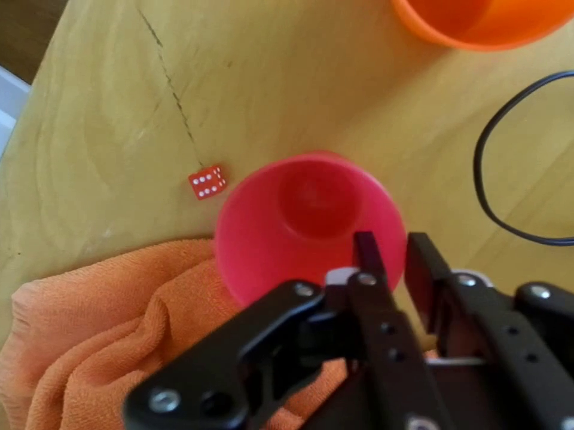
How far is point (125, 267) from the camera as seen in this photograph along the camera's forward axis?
0.27 metres

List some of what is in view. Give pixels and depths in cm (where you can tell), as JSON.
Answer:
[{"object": "black cord", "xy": [478, 162]}, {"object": "small red die", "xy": [208, 182], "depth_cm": 24.6}]

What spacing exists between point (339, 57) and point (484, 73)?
0.08 metres

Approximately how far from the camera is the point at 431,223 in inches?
9.93

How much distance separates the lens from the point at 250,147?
0.830 feet

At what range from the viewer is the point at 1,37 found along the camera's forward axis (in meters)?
1.16

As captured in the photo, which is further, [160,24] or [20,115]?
[20,115]

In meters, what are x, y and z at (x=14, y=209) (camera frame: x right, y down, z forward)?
(-0.170, -0.003, 0.283)

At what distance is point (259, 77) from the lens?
0.24 metres

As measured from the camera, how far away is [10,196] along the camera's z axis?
281 mm

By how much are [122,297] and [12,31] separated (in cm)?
117.3

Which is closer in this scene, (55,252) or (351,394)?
(351,394)

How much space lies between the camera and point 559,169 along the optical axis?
0.769 ft

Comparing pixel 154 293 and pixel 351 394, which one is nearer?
pixel 351 394

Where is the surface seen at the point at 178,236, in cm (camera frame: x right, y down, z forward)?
(-6.7, 1.3, 27.4)

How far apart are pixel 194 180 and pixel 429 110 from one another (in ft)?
0.44

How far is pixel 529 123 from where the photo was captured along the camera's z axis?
0.754 feet

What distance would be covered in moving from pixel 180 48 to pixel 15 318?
20.5cm
